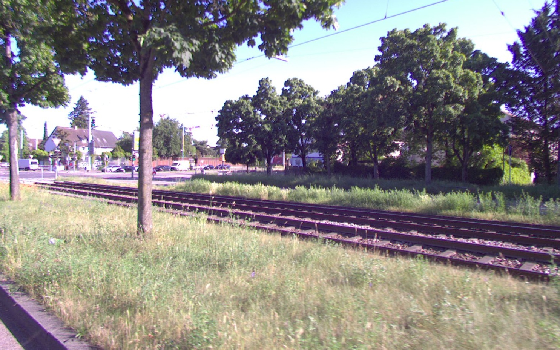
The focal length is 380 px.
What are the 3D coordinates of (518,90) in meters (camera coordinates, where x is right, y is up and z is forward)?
(20.46, 7.04, 32.24)

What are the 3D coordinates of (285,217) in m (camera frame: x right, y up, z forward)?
(0.18, -1.26, 11.53)

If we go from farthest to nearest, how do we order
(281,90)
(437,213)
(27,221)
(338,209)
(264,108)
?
(281,90) > (264,108) > (338,209) > (437,213) > (27,221)

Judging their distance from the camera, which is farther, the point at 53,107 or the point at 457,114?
the point at 457,114

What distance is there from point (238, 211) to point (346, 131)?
29346 mm

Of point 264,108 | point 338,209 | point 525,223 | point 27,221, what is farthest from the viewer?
point 264,108

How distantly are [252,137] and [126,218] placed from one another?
33.0 m

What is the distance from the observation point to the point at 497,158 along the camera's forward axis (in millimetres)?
41360

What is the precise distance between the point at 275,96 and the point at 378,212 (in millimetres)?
33951

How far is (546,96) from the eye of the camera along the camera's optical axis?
34.0 metres

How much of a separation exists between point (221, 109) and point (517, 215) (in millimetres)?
39432

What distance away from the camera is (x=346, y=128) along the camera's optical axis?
41.8 metres

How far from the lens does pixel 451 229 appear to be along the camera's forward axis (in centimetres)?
882

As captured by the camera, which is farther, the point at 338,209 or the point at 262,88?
the point at 262,88

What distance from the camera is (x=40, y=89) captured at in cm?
1343

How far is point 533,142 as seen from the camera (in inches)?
1390

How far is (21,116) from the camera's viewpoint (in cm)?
1378

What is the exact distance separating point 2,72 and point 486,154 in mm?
40039

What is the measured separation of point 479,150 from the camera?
1427 inches

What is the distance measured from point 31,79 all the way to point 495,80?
112ft

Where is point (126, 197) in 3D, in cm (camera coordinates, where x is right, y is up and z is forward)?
(-820, -115, 2011)

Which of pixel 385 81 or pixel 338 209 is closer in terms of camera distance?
pixel 338 209

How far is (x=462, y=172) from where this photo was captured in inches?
1548
